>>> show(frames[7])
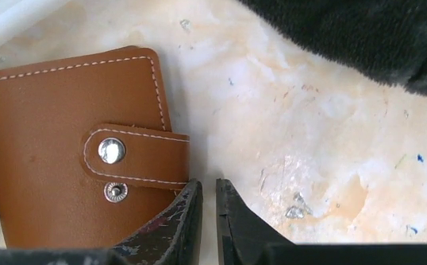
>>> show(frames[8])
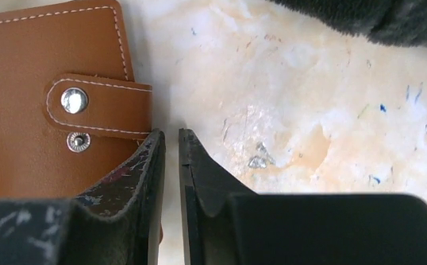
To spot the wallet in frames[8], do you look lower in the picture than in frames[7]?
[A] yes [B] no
B
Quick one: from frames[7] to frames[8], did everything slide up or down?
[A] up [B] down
A
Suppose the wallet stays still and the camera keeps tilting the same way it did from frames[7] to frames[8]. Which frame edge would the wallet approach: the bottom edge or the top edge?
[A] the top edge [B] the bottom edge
A
